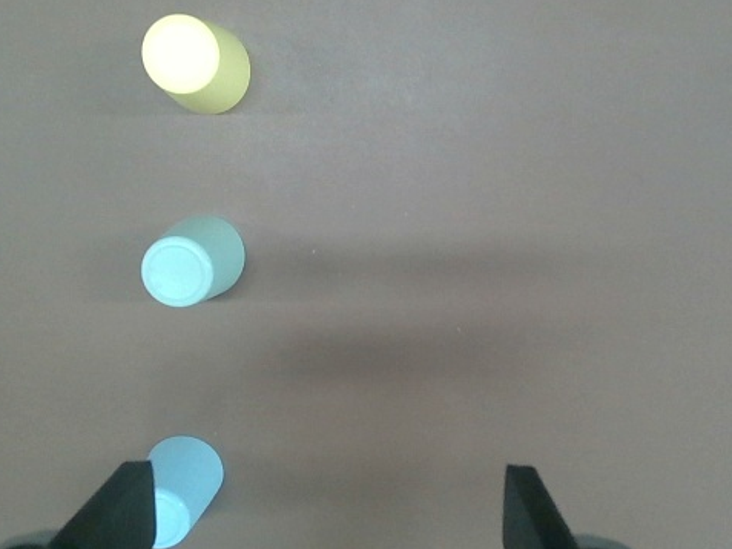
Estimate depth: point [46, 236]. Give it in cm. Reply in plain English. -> Point [46, 236] lies at roughly 54.1 centimetres from the camera.
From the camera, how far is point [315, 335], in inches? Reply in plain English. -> Measured from the camera, point [315, 335] is 22.1 inches away.
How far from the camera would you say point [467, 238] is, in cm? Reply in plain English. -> From the viewpoint of this photo, point [467, 238] is 54.6 centimetres away.
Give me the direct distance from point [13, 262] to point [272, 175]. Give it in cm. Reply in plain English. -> Going straight from point [13, 262] to point [272, 175] covers 25.2 centimetres.
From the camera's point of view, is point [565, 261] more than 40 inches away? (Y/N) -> N
